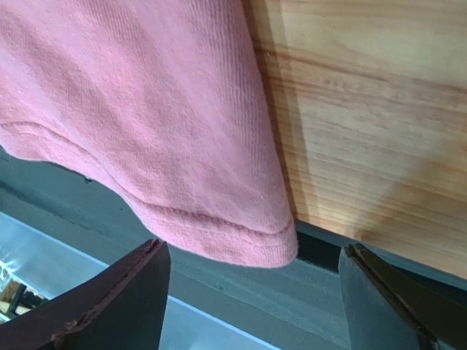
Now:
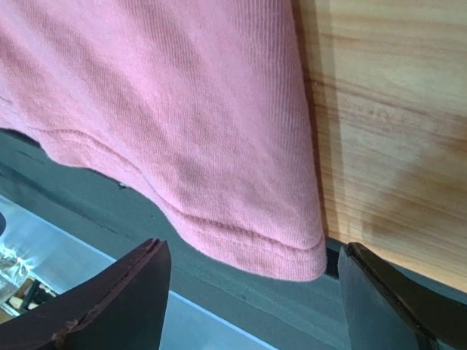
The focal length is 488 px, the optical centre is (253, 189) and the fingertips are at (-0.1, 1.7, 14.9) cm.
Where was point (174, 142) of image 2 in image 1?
[129, 128]
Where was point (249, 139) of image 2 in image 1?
[204, 119]
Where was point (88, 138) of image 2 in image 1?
[45, 129]
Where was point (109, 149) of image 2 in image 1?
[66, 140]
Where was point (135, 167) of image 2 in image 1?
[93, 156]
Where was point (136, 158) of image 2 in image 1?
[91, 146]
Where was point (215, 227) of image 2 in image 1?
[179, 215]
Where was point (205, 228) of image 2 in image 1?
[169, 216]
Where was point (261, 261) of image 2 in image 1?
[229, 248]
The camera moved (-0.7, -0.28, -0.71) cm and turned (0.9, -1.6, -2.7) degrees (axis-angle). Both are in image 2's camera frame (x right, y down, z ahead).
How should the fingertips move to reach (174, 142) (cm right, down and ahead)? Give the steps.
Match in image 1: (129, 128)
Lens distortion: small
With the camera's turn undone = (129, 128) rotated by (-0.9, 1.6, 2.7) degrees = (146, 131)
Parallax in x = 146 - 174 = -28 px
Pixels from centre = 146 - 253 = -107 px
Depth = (focal length · move right - pixels from centre · move ahead) / parallax = (488 · (-0.7) - (-107) · (-0.71)) / (-28) = (-341.6 - 75.97) / (-28) = -417.57 / (-28) = 14.9 cm
Right of the camera = (x - centre x) · depth / focal length = (174 - 253) · 14.9 / 488 = -2.4 cm
Down from the camera = (y - centre y) · depth / focal length = (142 - 189) · 14.9 / 488 = -1.4 cm
Offset = (right, down, depth) - fingertips = (-2.4, -1.4, 14.9) - (-0.1, 1.7, 14.9) = (-2.3, -3.1, 0.0) cm
Would closing now pinch that exact spot? no
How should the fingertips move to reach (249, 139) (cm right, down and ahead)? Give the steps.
Match in image 1: (204, 119)
Lens distortion: small
With the camera's turn undone = (204, 119) rotated by (-0.9, 1.6, 2.7) degrees = (221, 125)
Parallax in x = 221 - 249 = -28 px
Pixels from centre = 221 - 253 = -32 px
Depth = (focal length · move right - pixels from centre · move ahead) / parallax = (488 · (-0.7) - (-32) · (-0.71)) / (-28) = (-341.6 - 22.72) / (-28) = -364.32 / (-28) = 13.0 cm
Right of the camera = (x - centre x) · depth / focal length = (249 - 253) · 13.0 / 488 = -0.1 cm
Down from the camera = (y - centre y) · depth / focal length = (139 - 189) · 13.0 / 488 = -1.3 cm
Offset = (right, down, depth) - fingertips = (-0.1, -1.3, 13.0) - (-0.1, 1.7, 14.9) = (0.0, -3.0, -1.9) cm
Would closing now pinch that exact spot? no
